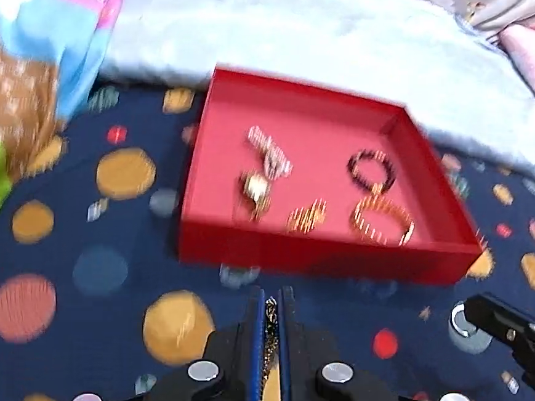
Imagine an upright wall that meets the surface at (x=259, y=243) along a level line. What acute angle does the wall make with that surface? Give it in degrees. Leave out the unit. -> 0
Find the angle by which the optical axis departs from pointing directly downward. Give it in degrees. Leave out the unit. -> 48
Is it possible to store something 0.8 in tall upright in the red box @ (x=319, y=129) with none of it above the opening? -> Yes
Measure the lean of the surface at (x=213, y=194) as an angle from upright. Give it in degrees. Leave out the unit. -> 89
